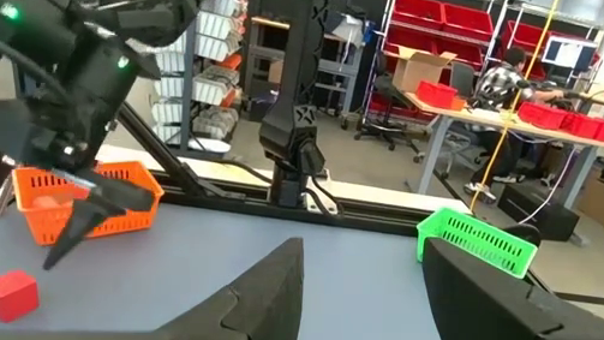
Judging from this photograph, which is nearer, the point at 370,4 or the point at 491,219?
the point at 491,219

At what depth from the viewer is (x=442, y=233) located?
60.8 centimetres

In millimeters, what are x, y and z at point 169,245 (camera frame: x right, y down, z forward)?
(-166, 96, 496)

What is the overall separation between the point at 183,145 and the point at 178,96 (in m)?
0.316

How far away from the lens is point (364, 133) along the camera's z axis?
3.754 meters

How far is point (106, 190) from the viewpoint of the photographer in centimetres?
34.5

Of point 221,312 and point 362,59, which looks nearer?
point 221,312

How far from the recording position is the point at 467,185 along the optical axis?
9.942 ft

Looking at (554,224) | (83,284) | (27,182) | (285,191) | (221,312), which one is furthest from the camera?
(554,224)

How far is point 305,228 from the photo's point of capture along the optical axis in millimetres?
586

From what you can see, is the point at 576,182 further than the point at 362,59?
No

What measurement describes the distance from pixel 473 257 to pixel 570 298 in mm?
2430

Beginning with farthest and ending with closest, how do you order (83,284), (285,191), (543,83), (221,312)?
(543,83), (285,191), (83,284), (221,312)

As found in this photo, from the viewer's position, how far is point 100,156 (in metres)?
0.647

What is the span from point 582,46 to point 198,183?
3896 mm

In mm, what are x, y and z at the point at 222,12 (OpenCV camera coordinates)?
(-492, -985, 2501)

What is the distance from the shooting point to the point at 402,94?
2483 millimetres

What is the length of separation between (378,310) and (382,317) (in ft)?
0.041

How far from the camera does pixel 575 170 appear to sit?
262.1cm

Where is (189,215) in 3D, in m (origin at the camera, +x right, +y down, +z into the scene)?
(-0.161, 0.066, 0.565)

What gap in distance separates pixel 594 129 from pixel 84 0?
2.728 metres

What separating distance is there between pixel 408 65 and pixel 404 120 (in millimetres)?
1238

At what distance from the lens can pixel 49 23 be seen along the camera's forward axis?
0.318 m
